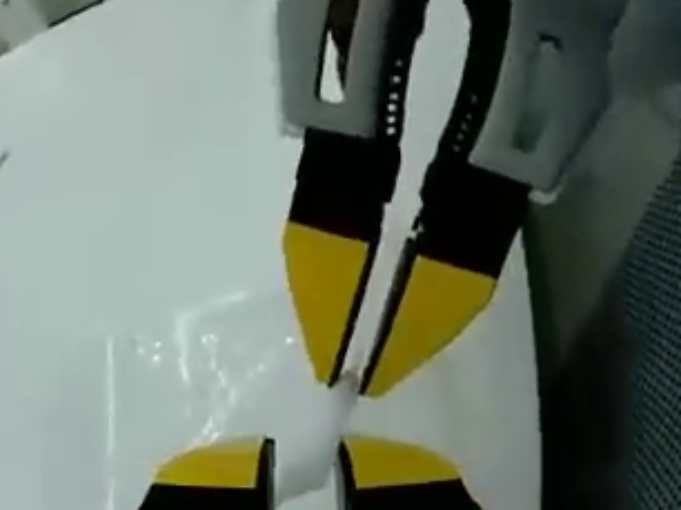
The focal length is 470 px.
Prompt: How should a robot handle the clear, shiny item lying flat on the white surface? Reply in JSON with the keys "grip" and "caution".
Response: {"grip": "pinch lightly at an edge", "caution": "move slowly, as it looks thin and could crumple or slip"}

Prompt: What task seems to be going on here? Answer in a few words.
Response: Two grippers handling a small whitish item

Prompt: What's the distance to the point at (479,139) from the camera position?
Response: 10.3 cm

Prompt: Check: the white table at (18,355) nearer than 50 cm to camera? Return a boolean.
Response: true

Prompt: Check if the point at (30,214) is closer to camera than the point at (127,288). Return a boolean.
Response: false

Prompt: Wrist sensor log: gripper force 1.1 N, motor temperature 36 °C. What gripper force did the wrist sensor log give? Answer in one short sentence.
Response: The gripper force was 1.1 N.

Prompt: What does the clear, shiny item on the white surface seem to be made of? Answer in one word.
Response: Plastic

